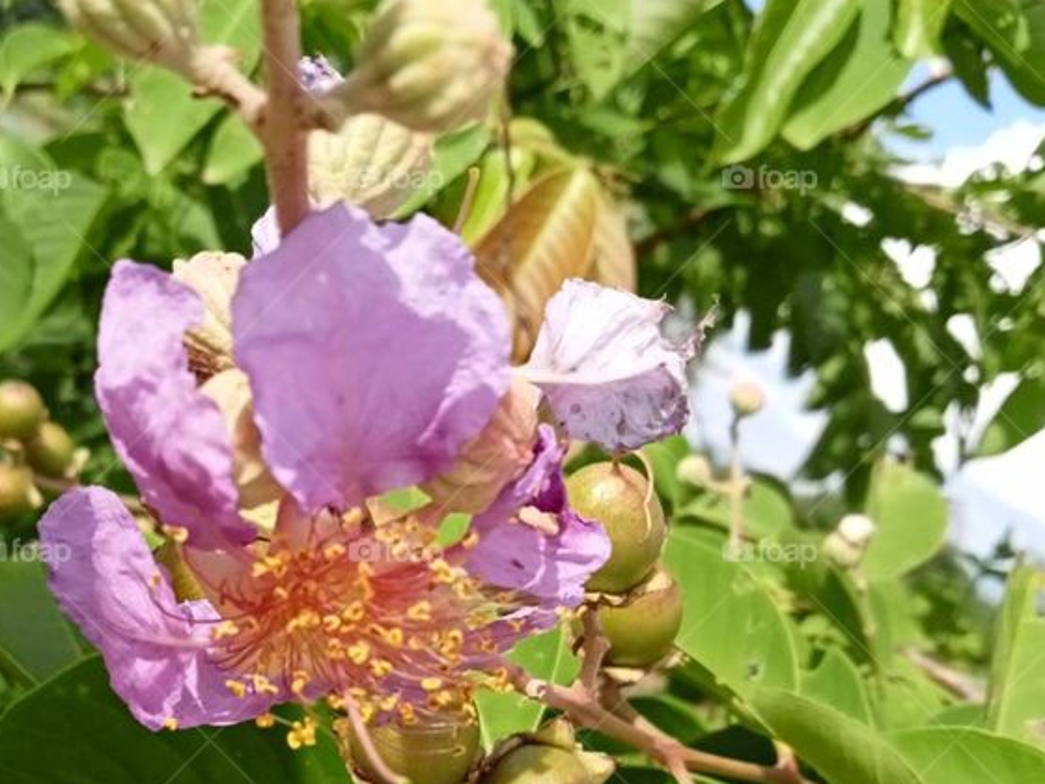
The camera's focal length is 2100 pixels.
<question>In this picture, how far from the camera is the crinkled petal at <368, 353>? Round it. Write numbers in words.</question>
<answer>Twenty-four centimetres</answer>
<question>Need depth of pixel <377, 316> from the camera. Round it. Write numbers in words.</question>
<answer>Twenty-three centimetres</answer>
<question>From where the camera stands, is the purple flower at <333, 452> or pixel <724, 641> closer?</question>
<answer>The purple flower at <333, 452></answer>
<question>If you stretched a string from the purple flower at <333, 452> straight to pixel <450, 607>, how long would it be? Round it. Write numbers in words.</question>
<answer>Four centimetres</answer>
